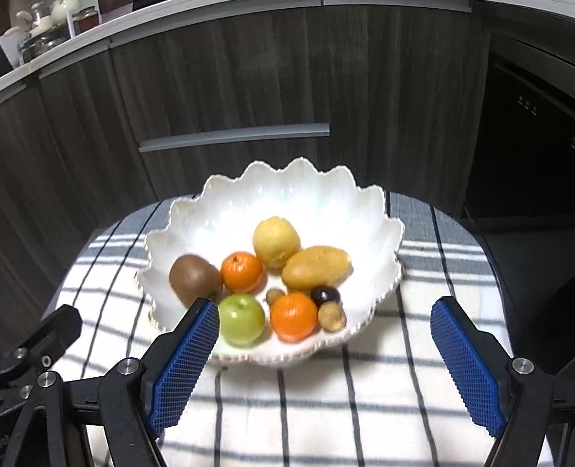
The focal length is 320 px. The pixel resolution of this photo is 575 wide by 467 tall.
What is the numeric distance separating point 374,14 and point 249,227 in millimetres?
564

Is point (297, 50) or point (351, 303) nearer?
point (351, 303)

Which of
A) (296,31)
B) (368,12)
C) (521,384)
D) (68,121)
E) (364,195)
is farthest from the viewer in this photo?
(68,121)

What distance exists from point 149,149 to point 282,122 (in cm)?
42.5

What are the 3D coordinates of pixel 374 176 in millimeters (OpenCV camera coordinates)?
(248, -164, 876)

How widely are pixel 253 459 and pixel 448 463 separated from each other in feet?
0.53

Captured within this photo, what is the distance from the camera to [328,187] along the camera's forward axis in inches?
15.92

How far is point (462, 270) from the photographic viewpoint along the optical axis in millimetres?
333

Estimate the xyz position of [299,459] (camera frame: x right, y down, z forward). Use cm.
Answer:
(0.4, 19.0, 21.7)

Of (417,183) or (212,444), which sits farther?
(417,183)

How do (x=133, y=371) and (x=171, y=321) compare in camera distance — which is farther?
(x=171, y=321)

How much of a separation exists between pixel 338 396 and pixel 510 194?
0.59 metres

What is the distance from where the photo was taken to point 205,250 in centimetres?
40.1

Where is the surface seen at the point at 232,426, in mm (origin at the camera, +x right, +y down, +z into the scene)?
(-54, 174, 247)

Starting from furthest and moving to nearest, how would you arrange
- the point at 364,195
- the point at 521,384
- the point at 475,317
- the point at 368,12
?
the point at 368,12 > the point at 364,195 > the point at 475,317 > the point at 521,384

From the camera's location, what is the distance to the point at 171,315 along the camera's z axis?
30.3cm

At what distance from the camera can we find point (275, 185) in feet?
1.41

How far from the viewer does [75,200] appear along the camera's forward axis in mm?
1046

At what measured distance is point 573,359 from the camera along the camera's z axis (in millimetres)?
331

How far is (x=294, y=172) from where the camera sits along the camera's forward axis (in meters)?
0.42

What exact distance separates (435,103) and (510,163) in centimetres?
26.1

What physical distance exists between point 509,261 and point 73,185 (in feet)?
4.71

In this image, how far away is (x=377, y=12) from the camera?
1.877 ft
